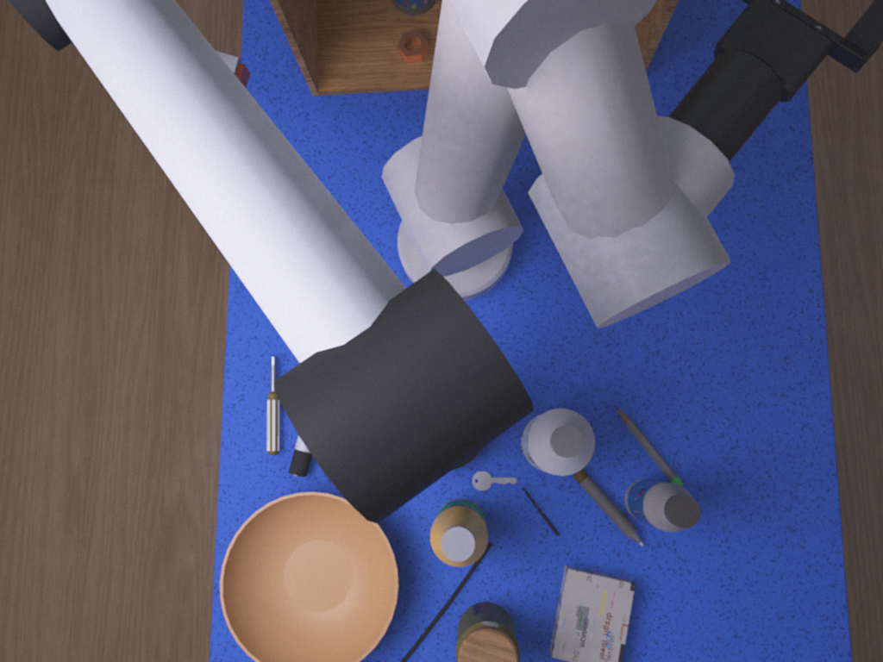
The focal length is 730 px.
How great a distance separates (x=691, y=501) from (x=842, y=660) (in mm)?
302

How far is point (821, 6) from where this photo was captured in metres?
1.573

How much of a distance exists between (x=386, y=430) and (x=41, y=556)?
144.5 centimetres

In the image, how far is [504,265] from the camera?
32.88 inches

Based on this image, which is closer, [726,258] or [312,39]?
[726,258]

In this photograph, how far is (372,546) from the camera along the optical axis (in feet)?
2.642

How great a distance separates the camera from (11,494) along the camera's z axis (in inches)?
58.20

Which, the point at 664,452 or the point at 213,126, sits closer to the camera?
the point at 213,126

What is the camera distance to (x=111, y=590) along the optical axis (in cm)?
144.1

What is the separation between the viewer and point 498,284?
0.865 metres

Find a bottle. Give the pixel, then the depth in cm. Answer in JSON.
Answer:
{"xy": [558, 442], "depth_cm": 68.7}

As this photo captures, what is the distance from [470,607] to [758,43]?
60.9cm

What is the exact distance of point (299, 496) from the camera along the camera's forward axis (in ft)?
2.577

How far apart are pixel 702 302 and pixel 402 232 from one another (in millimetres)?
357

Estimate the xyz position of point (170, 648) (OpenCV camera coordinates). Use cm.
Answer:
(-52.5, 61.5, 141.9)

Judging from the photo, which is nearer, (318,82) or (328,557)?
(328,557)

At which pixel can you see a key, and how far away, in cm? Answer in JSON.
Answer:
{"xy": [488, 480], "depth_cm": 82.7}

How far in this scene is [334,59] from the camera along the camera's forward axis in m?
0.911

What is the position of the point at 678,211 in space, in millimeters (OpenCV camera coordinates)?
(155, -78, 480)
